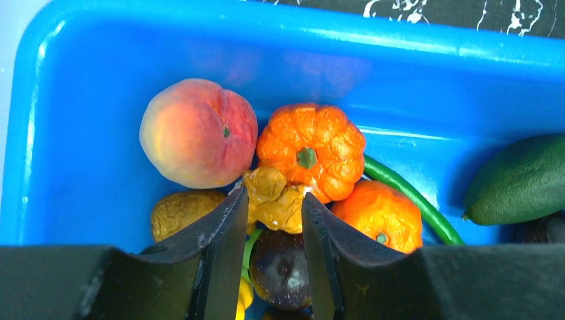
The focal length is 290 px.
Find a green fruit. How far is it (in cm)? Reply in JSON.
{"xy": [514, 193], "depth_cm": 20.6}
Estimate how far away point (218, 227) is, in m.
0.10
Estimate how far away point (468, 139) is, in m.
0.24
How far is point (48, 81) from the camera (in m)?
0.13
